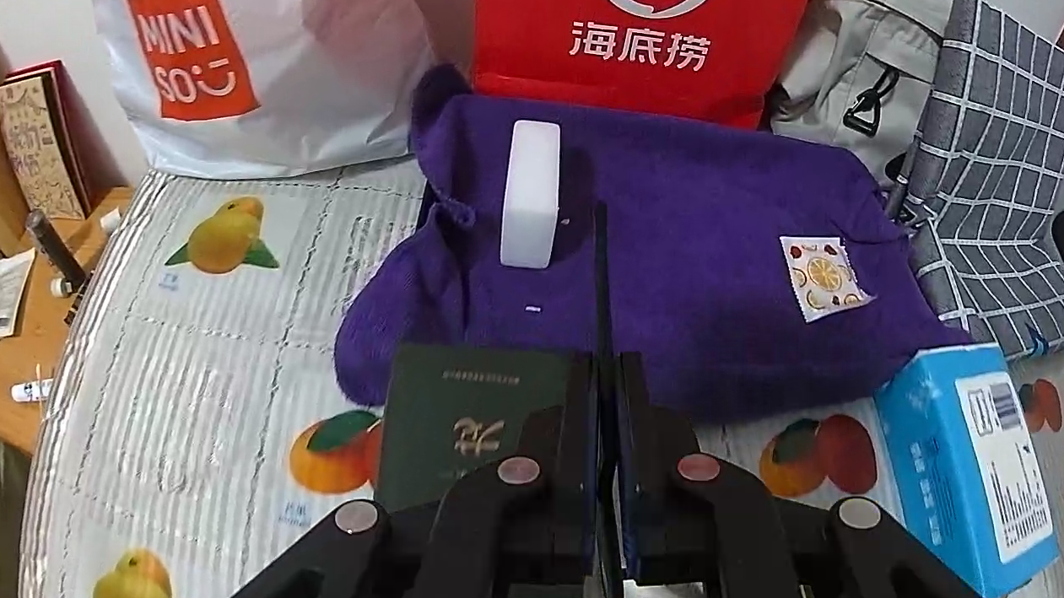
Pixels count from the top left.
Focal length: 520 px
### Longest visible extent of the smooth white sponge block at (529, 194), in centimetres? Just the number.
9

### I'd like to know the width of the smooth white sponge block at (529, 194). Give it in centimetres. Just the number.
3

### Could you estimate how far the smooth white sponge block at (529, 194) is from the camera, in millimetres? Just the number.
279

